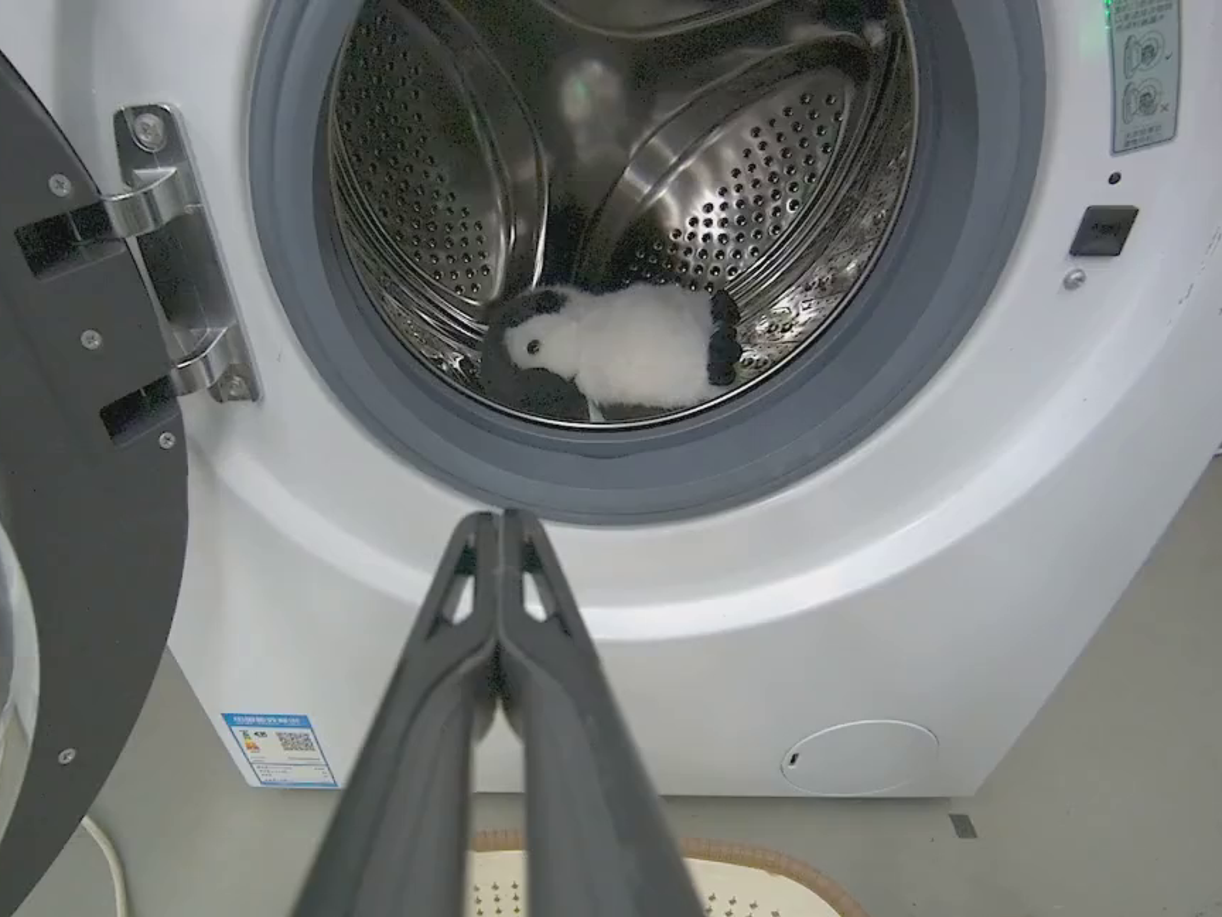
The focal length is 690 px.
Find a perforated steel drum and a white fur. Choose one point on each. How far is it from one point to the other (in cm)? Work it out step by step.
Perforated steel drum: pixel (582, 143), depth ≈ 60.1 cm
White fur: pixel (625, 341), depth ≈ 55.3 cm
Gap in the image plane ≈ 18.6 cm
Depth gap = 60.1 - 55.3 = 4.8 cm
Total distance = √(gap in the image plane² + depth gap²) = √(18.6² + 4.8²) = 19.2 cm
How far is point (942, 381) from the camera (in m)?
0.342
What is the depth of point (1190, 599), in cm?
71.6
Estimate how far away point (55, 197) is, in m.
0.249
